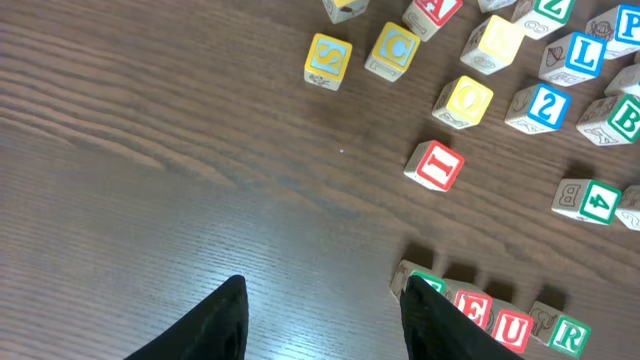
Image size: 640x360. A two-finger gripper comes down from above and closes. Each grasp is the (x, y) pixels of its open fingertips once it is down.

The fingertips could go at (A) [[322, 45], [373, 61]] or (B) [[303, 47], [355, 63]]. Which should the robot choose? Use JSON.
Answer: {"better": "B", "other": "finger_hits_object"}

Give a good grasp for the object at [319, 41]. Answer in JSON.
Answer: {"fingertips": [[295, 56], [355, 77]]}

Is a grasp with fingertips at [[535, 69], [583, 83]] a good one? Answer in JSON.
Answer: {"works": true}

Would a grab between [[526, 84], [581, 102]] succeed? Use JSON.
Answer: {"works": false, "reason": "slips"}

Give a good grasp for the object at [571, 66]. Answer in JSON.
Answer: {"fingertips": [[518, 58], [604, 76]]}

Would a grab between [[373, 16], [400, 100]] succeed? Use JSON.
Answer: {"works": true}

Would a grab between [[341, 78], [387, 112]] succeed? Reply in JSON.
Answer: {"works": false, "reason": "misses"}

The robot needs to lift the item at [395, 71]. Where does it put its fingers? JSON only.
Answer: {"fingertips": [[359, 42], [415, 72]]}

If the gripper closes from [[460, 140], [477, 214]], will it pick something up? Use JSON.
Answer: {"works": false, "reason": "slips"}

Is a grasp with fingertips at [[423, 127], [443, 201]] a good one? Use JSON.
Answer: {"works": true}

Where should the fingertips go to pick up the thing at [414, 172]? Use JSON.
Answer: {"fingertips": [[409, 196], [443, 134]]}

